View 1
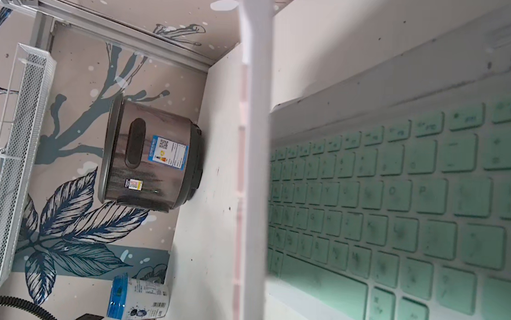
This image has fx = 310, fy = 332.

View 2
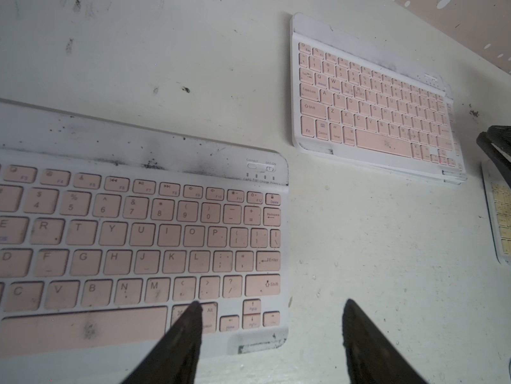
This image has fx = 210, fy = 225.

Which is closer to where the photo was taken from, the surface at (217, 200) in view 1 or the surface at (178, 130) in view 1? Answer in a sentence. The surface at (217, 200) in view 1 sits closer.
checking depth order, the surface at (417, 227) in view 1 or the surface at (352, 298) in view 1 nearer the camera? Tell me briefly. the surface at (417, 227) in view 1
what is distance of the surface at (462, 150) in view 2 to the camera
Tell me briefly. 29.3 cm or so.
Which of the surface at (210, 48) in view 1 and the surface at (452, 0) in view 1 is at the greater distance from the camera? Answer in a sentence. The surface at (210, 48) in view 1 is farther.
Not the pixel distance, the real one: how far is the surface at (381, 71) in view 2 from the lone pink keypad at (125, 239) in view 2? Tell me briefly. ~31.2 cm
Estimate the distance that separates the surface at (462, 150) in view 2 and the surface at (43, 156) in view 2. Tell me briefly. 46.4 cm or so.
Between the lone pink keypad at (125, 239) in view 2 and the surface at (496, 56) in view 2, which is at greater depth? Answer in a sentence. The surface at (496, 56) in view 2 lies farther out.
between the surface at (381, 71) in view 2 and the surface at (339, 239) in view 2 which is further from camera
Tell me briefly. The surface at (381, 71) in view 2.
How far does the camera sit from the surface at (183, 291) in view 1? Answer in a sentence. I'd say 56.1 cm.
